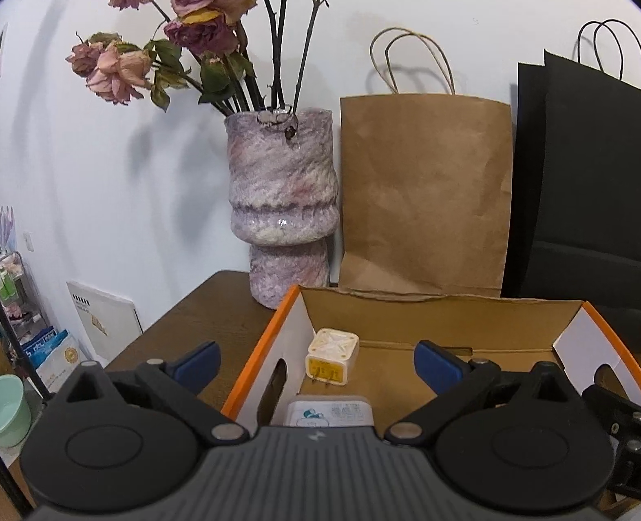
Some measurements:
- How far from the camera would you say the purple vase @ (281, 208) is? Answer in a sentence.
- From where the picture was taken, the purple vase @ (281, 208) is about 31.4 cm away.
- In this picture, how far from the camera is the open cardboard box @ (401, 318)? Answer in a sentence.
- Along the camera's viewing axis, the open cardboard box @ (401, 318) is 29.5 cm out.
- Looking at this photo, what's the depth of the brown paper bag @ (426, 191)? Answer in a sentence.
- The brown paper bag @ (426, 191) appears at a camera distance of 31.7 cm.
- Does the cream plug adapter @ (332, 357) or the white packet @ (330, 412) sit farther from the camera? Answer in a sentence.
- Of the cream plug adapter @ (332, 357) and the white packet @ (330, 412), the more distant from the viewpoint is the cream plug adapter.
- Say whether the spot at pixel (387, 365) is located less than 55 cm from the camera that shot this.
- Yes.
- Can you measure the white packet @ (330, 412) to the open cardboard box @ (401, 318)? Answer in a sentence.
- Measured in 3D, the distance from the white packet @ (330, 412) to the open cardboard box @ (401, 318) is 13.8 cm.
